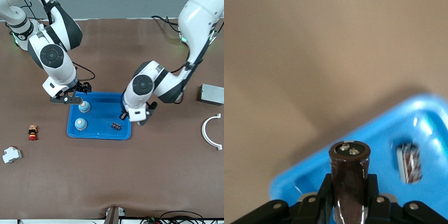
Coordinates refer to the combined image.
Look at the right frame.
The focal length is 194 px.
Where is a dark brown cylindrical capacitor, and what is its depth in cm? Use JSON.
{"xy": [349, 179], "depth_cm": 13.2}
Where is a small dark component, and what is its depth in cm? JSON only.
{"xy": [409, 163], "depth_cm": 23.8}
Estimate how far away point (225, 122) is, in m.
0.263
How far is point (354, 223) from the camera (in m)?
0.144
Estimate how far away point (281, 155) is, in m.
0.275
